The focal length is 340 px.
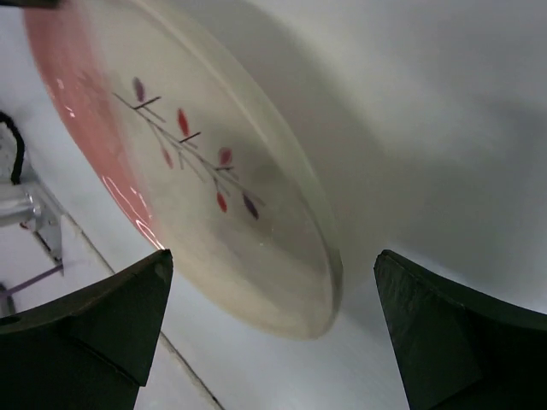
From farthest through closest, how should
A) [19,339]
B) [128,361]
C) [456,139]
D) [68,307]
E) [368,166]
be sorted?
[368,166] → [456,139] → [128,361] → [68,307] → [19,339]

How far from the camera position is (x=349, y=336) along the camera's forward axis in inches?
7.32

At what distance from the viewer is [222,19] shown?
0.18 m

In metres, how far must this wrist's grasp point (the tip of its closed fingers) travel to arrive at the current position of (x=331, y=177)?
0.05

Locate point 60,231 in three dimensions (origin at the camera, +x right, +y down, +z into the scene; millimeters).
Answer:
(-283, 28, 429)

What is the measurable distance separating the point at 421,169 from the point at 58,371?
13.4 centimetres

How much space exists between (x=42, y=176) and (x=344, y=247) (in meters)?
0.43

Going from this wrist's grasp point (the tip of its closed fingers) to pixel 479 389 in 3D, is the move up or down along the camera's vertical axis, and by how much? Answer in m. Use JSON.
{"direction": "down", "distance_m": 0.019}

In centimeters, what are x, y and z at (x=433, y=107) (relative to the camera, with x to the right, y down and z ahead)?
(5.9, -3.9, 12.8)

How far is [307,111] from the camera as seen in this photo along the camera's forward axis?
0.533ft

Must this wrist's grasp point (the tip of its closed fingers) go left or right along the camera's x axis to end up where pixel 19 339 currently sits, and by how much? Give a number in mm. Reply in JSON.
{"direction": "left", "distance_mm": 45}

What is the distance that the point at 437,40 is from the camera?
12.1 centimetres

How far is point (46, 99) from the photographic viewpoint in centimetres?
35.3

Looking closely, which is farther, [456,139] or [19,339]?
[456,139]

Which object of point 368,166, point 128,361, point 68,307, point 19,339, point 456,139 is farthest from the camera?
point 368,166

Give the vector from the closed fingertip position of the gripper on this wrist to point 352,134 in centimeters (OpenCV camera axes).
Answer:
(3.5, -5.5, 0.2)

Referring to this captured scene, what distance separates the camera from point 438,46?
0.12 metres

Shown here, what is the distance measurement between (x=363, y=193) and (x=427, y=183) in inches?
1.13

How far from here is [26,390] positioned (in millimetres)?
64

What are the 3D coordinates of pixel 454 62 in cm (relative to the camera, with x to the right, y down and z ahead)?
(6.3, -5.3, 11.9)

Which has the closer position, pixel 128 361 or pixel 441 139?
pixel 128 361

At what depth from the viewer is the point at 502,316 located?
0.07 meters

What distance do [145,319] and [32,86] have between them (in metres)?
0.38

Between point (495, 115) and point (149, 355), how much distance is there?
150mm

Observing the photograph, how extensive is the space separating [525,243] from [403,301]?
0.05 metres

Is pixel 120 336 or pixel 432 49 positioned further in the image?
pixel 432 49

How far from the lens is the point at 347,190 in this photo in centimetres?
16.0
